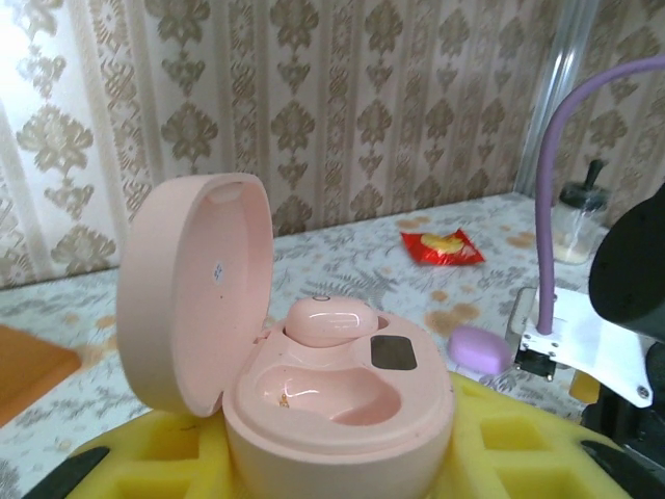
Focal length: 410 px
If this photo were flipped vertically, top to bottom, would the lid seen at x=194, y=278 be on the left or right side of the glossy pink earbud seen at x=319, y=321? left
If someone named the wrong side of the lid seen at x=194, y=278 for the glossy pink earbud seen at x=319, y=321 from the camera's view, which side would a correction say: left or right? right
